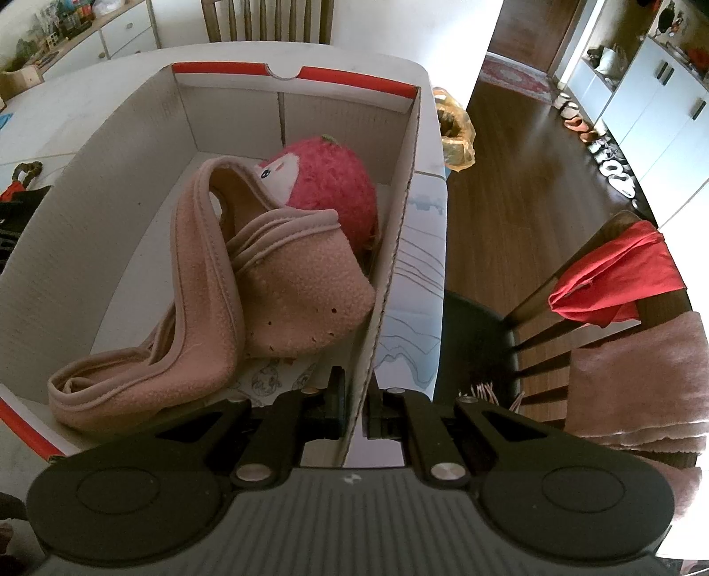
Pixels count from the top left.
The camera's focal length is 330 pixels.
(1) Depth order question: does pixel x=123, y=260 come after pixel x=467, y=149 going away from the camera?
a) No b) Yes
Solution: a
(2) Determine the distance from pixel x=118, y=496 to pixel x=275, y=467.
a) 0.016 m b) 0.023 m c) 0.034 m
Solution: c
(3) Taking 0.03 m as the threshold, is pixel x=501, y=478 beyond it from the camera?
a) No b) Yes
Solution: b
(4) Of pixel x=118, y=332 and pixel x=283, y=437, which lies nearer to the camera?
a) pixel x=283, y=437 b) pixel x=118, y=332
Solution: a
